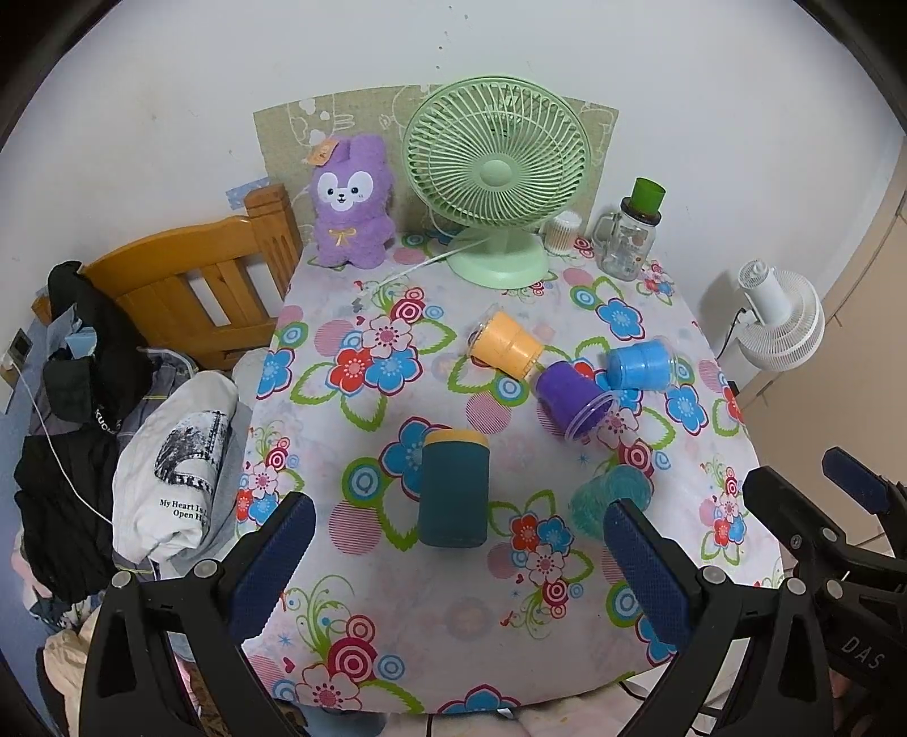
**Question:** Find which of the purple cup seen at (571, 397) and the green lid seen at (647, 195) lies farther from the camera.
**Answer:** the green lid

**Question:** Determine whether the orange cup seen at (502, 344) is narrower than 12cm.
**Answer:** yes

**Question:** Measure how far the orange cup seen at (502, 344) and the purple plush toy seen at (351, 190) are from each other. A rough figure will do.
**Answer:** approximately 33cm

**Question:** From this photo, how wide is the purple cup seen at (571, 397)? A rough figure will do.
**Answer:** approximately 6cm

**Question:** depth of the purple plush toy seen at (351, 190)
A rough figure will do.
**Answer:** approximately 44cm

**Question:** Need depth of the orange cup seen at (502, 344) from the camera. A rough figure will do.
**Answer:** approximately 39cm

